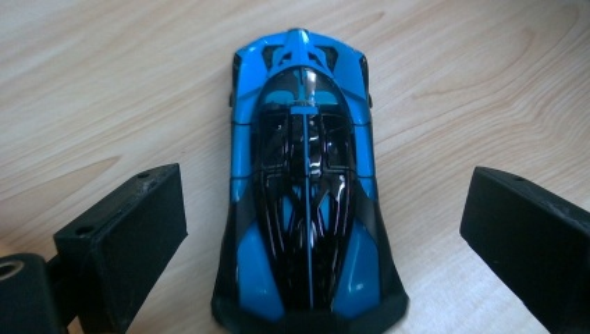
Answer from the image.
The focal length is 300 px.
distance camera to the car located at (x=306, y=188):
0.119 m
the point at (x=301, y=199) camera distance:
0.118 m
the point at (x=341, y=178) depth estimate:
0.123 m
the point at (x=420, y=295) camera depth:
0.136 m
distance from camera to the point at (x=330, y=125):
0.131 m
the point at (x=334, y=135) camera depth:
0.130 m
